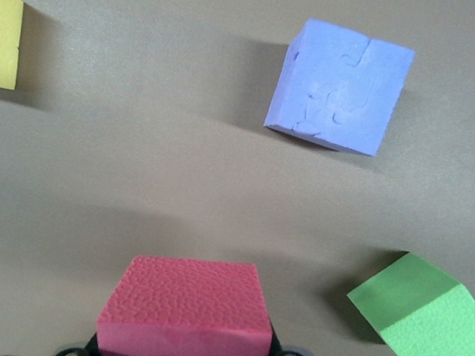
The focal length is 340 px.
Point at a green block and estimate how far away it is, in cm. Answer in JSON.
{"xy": [422, 319], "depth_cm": 21.2}
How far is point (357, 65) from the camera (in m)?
0.18
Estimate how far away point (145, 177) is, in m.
0.26
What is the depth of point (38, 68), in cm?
25.0
